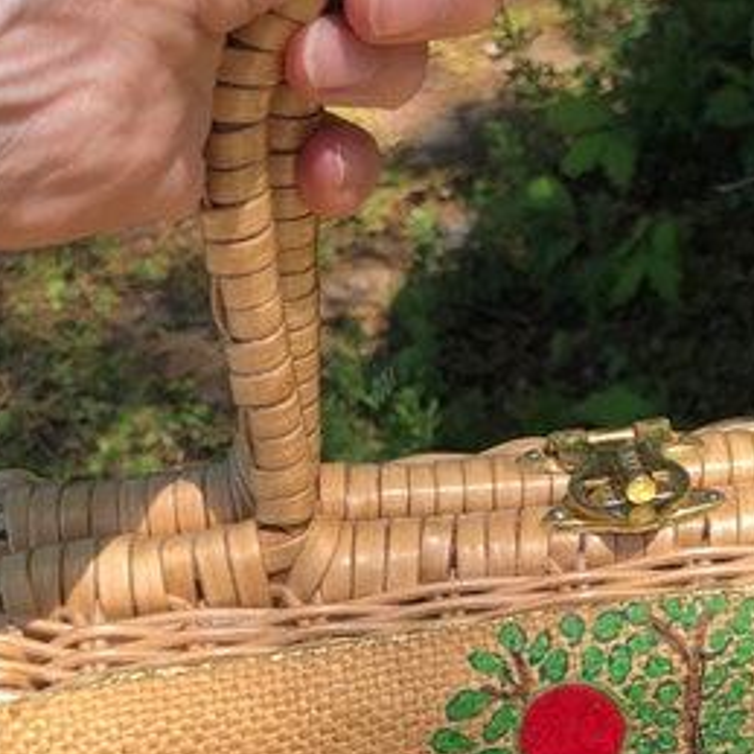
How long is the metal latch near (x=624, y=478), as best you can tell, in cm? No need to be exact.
4cm
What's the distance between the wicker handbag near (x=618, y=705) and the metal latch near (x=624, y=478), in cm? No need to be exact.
5cm
